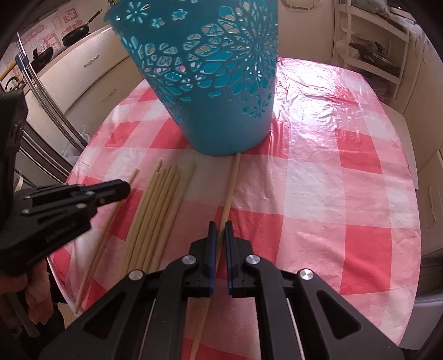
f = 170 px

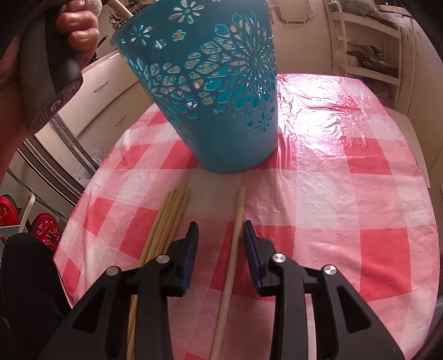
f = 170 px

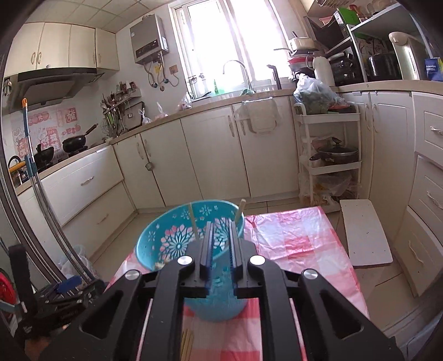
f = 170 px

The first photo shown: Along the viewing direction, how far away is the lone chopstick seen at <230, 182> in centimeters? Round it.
15 cm.
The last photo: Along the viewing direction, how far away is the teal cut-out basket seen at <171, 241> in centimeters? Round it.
23 cm.
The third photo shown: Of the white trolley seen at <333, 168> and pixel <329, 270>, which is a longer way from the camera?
It would be the white trolley seen at <333, 168>.
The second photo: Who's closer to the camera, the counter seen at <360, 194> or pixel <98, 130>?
That would be the counter seen at <360, 194>.
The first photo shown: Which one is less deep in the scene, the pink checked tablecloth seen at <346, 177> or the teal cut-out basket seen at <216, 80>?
The teal cut-out basket, by the look of it.
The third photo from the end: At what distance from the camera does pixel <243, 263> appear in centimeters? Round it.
8 cm from the camera.
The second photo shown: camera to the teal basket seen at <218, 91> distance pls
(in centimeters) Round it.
10 cm from the camera.
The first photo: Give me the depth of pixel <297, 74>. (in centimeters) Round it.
Estimated at 22 cm.
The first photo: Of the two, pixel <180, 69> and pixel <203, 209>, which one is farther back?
Pixel <203, 209>, by depth.
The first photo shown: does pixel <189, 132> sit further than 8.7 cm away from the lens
yes
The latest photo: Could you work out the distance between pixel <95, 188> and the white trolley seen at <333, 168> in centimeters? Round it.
About 161 cm.
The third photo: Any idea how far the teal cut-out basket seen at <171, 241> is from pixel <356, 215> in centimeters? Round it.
I get 67 cm.
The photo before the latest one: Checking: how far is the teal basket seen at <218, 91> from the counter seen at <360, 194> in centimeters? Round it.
roughly 14 cm
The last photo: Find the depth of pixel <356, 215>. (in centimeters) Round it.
51 cm, roughly.
